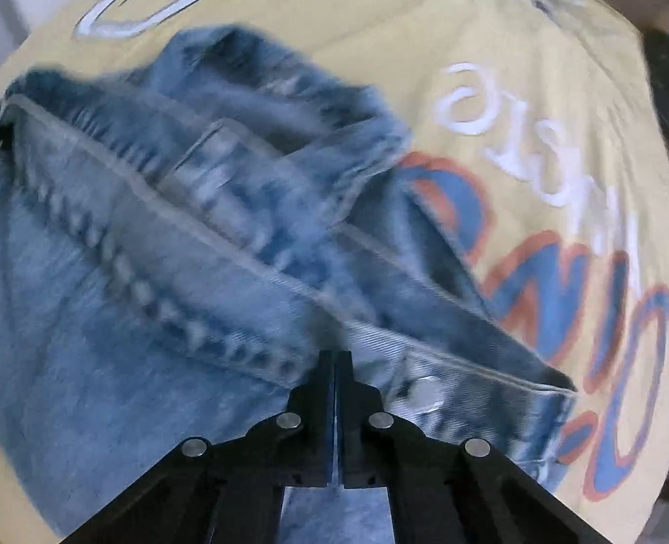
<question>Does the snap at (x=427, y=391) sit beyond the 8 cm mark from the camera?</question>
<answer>Yes.</answer>
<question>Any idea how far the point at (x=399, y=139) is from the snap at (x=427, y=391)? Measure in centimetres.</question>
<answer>About 11.3 cm.</answer>
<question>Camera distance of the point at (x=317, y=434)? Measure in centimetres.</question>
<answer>About 7.3 cm.</answer>
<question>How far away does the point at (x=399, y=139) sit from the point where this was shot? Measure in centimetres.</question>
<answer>About 12.7 cm.</answer>
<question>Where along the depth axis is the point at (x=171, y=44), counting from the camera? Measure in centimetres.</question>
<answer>About 13.0 cm.</answer>
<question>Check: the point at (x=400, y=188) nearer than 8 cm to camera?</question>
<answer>No.</answer>
